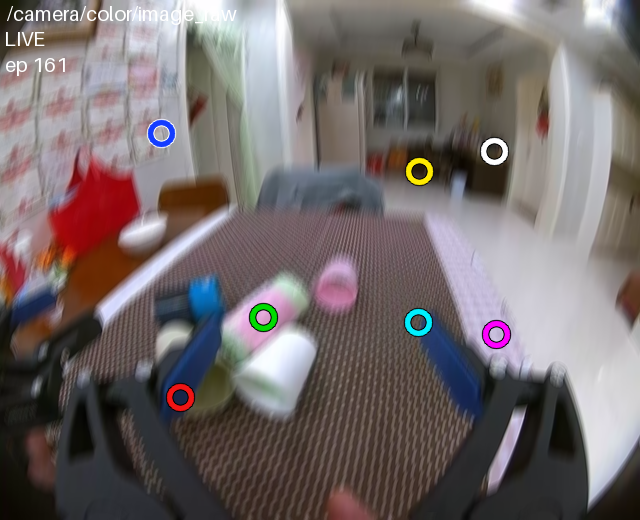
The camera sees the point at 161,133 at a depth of 1131 millimetres.
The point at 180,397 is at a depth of 65 millimetres.
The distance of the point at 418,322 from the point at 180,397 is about 339 millimetres.
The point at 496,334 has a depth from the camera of 288 millimetres.
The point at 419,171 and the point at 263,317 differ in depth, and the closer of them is the point at 263,317.
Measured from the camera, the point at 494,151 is 3029 millimetres away.
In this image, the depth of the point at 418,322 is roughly 335 millimetres.
